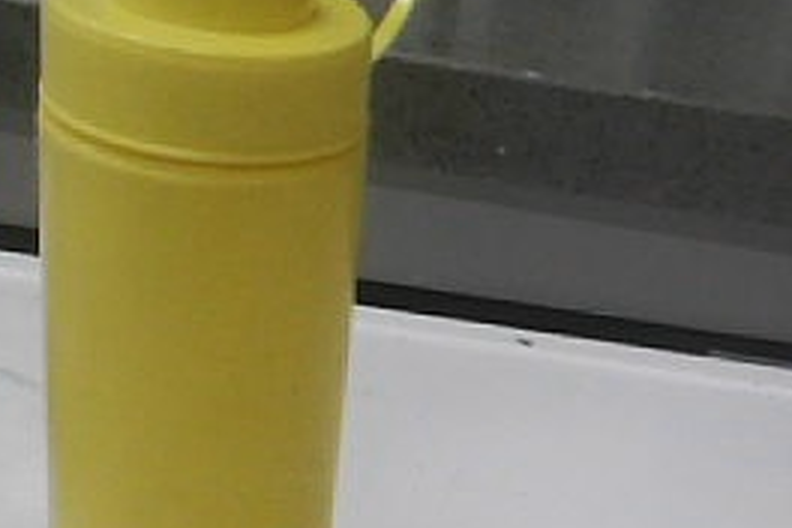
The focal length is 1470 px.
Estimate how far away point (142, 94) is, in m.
0.253
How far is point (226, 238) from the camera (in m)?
0.267
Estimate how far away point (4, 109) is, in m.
0.517
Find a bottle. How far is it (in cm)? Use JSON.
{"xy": [202, 67], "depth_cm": 25.3}
